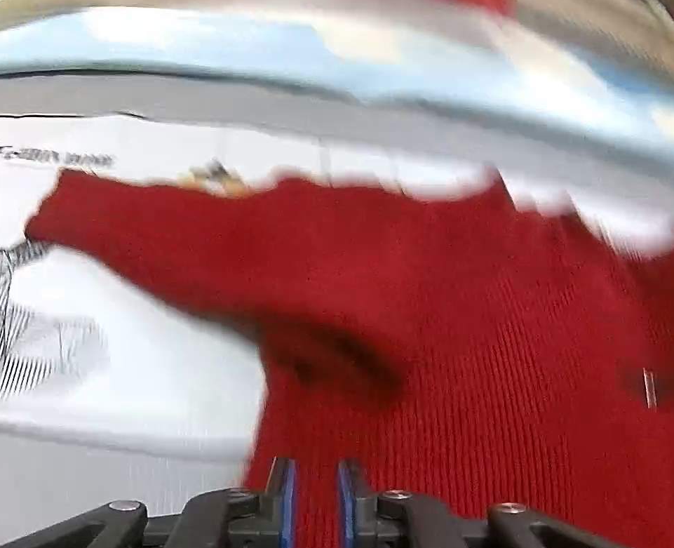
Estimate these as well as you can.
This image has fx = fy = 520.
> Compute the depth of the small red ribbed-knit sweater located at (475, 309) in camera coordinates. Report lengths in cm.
30.7
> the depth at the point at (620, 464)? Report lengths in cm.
25.1
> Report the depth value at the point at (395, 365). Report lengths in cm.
25.8
